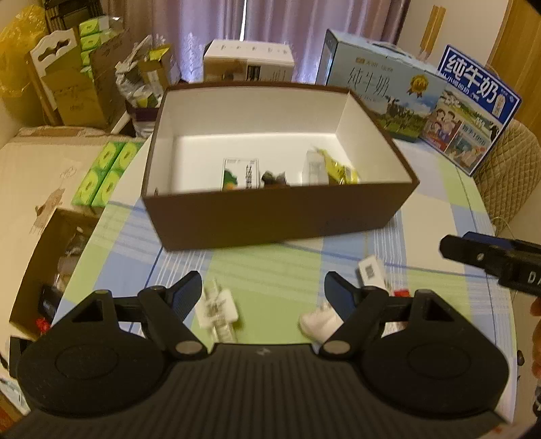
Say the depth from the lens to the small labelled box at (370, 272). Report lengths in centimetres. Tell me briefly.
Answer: The small labelled box at (370, 272) sits about 30 centimeters away.
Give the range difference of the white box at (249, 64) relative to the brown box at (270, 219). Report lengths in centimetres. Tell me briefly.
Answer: About 13 centimeters further away.
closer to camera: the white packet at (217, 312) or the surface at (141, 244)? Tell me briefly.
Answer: The nearer one is the white packet at (217, 312).
